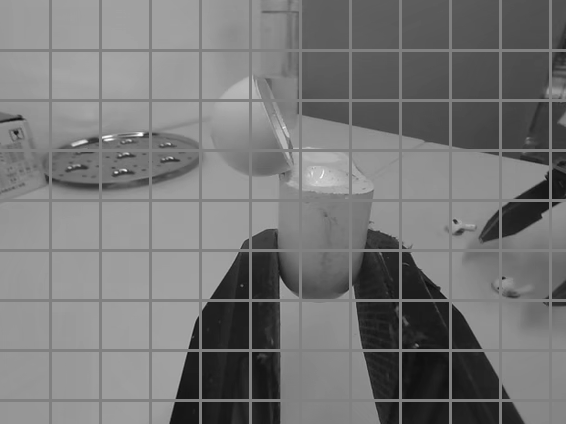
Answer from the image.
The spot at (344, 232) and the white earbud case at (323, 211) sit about 0.7 centimeters from each other.
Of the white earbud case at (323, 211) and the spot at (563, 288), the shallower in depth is the white earbud case at (323, 211).
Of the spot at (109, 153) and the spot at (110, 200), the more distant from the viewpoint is the spot at (109, 153).
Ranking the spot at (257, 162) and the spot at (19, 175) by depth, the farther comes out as the spot at (19, 175).
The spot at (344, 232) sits 7.7 centimeters from the camera.
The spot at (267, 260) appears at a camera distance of 7.6 centimeters.
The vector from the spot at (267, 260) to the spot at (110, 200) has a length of 38.5 centimeters.
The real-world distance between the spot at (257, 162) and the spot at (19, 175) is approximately 44.9 centimeters.
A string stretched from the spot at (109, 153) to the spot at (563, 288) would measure 53.8 centimeters.
